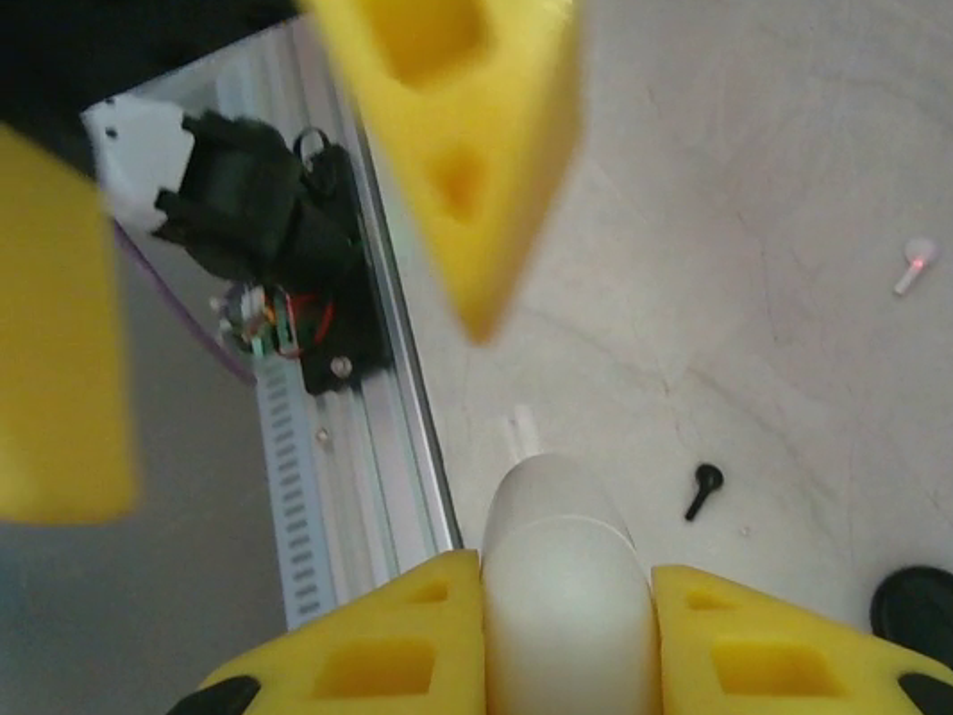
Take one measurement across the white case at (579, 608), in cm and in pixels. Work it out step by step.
True span ≈ 1.8 cm
Edge pixels: (486, 612), (654, 606)
Span in pixels = sqrt((654 - 486)^2 + (612 - 606)^2) = 168 px
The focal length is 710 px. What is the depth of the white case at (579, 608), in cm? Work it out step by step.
Distance = focal length * true span / span in pixels = 710 * 1.8 / 168 = 7.6 cm
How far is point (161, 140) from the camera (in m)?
0.38
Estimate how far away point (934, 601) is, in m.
0.32
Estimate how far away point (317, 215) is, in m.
0.47
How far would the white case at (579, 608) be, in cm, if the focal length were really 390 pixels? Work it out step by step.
Distance = focal length * true span / span in pixels = 390 * 1.8 / 168 = 4.2 cm
